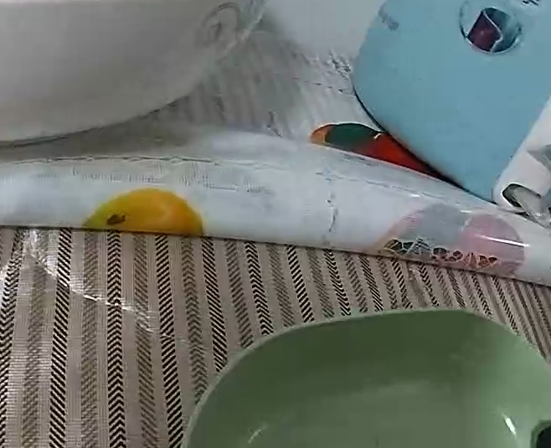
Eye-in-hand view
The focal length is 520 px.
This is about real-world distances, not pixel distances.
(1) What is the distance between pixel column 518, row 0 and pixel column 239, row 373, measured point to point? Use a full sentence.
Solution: The segment joining pixel column 518, row 0 and pixel column 239, row 373 has a length of 20.7 cm.
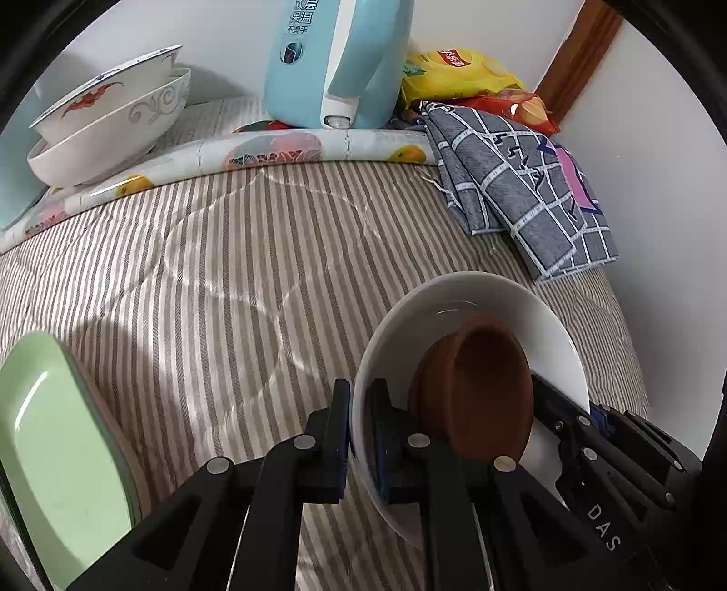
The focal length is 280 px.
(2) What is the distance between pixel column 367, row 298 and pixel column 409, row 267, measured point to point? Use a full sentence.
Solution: The segment joining pixel column 367, row 298 and pixel column 409, row 267 has a length of 4.1 cm.
